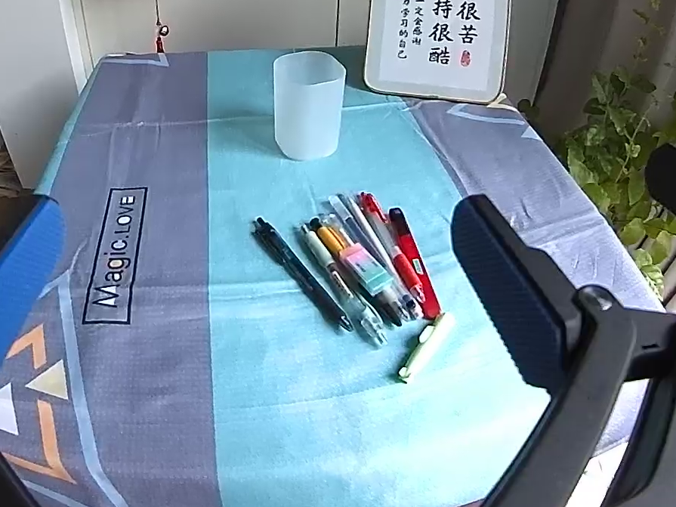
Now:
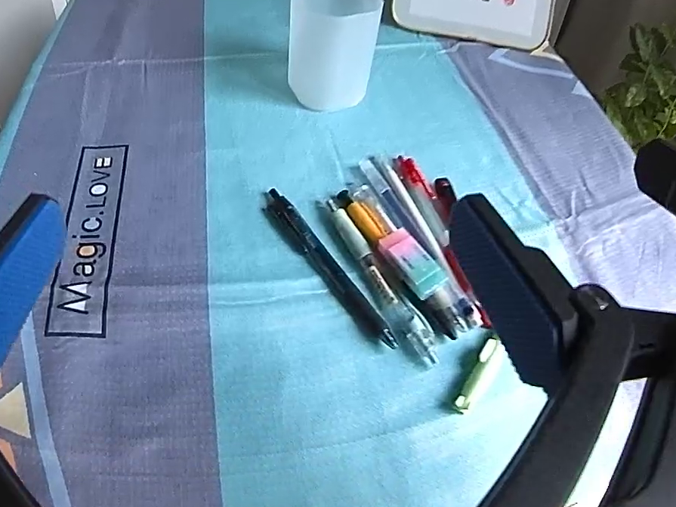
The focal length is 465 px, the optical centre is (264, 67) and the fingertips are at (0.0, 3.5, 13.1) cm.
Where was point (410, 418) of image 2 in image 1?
[363, 384]
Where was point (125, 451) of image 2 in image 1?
[142, 405]
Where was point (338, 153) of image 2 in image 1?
[312, 191]
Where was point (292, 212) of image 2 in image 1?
[274, 234]
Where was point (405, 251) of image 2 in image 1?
[359, 260]
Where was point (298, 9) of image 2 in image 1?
[280, 80]
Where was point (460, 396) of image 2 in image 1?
[403, 368]
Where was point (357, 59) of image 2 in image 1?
[327, 119]
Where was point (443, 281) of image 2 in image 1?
[389, 281]
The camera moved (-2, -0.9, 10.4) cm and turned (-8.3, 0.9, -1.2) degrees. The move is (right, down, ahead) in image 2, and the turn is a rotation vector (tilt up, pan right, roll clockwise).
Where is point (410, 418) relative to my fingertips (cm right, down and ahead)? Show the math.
In image 1: (363, 384)
Lens distortion: too large to triangulate
Depth ≈ 19.0 cm
Right of the camera ≈ 8.0 cm
Down from the camera ≈ 19.2 cm
Offset = (right, down, depth) - fingertips = (8.0, 19.2, 19.0) - (0.0, 3.5, 13.1) = (8.0, 15.7, 5.9) cm
Between the fingers? no
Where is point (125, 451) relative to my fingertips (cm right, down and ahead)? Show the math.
In image 1: (142, 405)
Lens distortion: too large to triangulate
Depth ≈ 17.1 cm
Right of the camera ≈ -7.2 cm
Down from the camera ≈ 20.0 cm
Offset = (right, down, depth) - fingertips = (-7.2, 20.0, 17.1) - (0.0, 3.5, 13.1) = (-7.2, 16.5, 4.0) cm
Between the fingers? no
